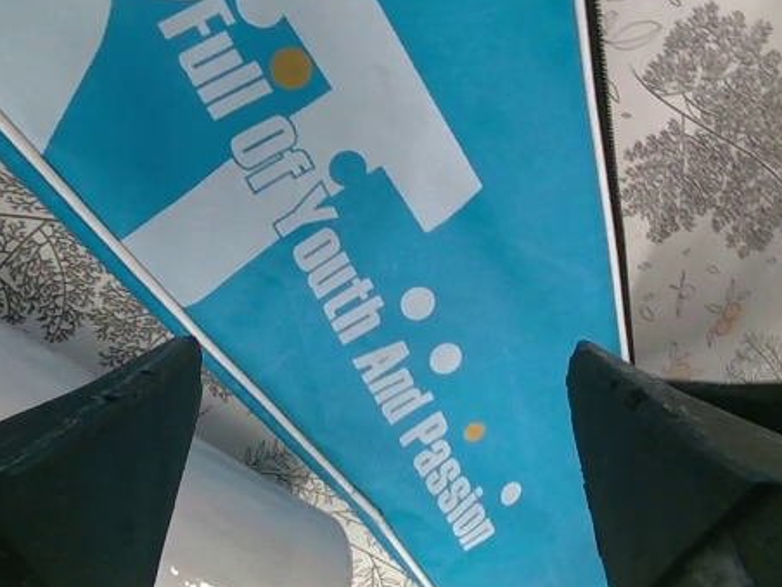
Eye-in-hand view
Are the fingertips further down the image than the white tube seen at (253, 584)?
No
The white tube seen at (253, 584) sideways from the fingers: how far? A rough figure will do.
Left: 4 cm
